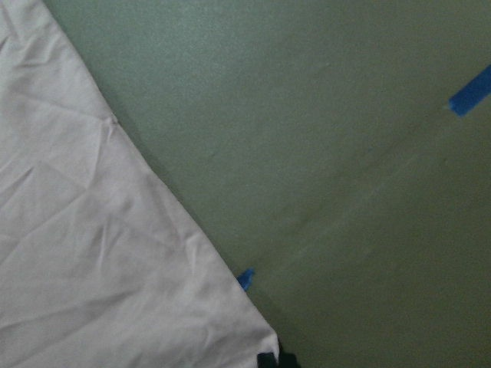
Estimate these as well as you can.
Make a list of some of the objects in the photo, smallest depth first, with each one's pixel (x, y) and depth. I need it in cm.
1. blue tape: [245, 279], 16.3 cm
2. blue tape: [475, 91], 16.9 cm

